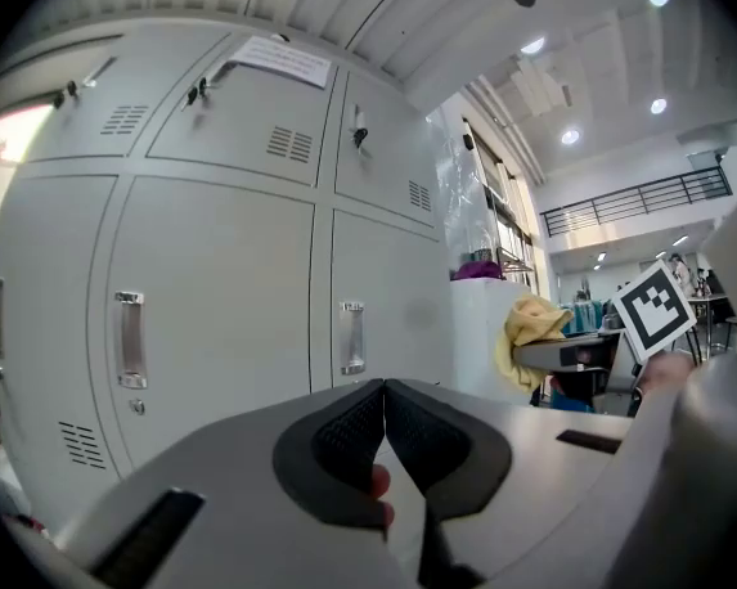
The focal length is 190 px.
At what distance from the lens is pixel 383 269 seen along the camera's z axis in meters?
0.33

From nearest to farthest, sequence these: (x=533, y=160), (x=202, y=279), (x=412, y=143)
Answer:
(x=202, y=279)
(x=412, y=143)
(x=533, y=160)

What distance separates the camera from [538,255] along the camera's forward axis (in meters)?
4.37

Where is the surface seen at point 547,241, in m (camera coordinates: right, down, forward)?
(5.815, -1.707, 4.759)

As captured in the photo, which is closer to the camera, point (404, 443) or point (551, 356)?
point (404, 443)

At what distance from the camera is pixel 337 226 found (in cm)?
28.4

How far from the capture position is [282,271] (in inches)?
9.31

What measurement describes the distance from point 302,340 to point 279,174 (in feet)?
0.77

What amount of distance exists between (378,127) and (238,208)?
359 mm

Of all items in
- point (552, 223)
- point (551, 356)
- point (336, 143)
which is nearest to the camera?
point (551, 356)

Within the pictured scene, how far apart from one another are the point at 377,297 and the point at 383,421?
0.736 feet

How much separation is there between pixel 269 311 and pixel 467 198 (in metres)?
0.77

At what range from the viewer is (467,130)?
2863 millimetres

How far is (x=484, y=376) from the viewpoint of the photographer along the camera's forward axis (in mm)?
382

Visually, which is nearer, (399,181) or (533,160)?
(399,181)

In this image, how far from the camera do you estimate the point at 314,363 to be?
0.820ft

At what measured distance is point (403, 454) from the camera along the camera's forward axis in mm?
85

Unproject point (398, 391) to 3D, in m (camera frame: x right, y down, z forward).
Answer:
(0.015, 0.050, 0.092)

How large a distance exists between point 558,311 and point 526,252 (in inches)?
219.89

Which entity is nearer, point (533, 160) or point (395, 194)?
point (395, 194)

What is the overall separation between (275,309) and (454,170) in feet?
2.56

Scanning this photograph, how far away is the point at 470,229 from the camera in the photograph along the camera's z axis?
629mm

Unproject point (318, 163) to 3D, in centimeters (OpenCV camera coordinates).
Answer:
(-8.3, -21.0, 27.3)
